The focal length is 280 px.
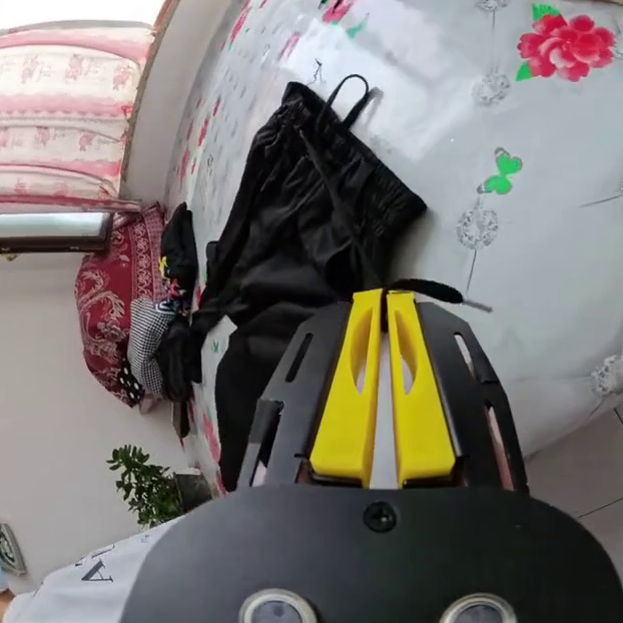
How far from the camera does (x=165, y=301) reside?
4.617ft

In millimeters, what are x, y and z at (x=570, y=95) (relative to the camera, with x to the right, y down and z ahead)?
(217, -195, 128)

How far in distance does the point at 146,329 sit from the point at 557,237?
1593mm

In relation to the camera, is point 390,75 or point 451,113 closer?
point 451,113

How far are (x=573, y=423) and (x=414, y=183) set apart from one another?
0.297 m

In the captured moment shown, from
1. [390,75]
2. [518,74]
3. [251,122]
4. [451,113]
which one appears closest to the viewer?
[518,74]

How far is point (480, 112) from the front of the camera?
20.8 centimetres

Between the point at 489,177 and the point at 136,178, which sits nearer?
the point at 489,177

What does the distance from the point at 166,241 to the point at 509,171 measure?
1519 millimetres

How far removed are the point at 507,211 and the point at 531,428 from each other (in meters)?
0.200

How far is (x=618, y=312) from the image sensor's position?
0.125m

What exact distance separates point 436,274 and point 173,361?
149.7 centimetres

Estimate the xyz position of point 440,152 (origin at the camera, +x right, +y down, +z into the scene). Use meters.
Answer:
(0.133, -0.174, 0.252)

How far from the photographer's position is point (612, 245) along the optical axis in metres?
0.124

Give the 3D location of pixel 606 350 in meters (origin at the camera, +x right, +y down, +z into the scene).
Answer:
(0.224, 0.034, 0.136)

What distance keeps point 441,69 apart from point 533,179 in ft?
0.636

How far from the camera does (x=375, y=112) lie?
328mm

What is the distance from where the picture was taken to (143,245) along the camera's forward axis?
2.220 meters

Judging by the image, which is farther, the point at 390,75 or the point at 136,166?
the point at 136,166

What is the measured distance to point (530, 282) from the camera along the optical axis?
186 mm

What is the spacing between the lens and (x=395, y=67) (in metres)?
0.293

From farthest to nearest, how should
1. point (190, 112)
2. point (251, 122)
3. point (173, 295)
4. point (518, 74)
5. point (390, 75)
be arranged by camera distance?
point (190, 112), point (173, 295), point (251, 122), point (390, 75), point (518, 74)

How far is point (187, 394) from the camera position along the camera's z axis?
1580 mm
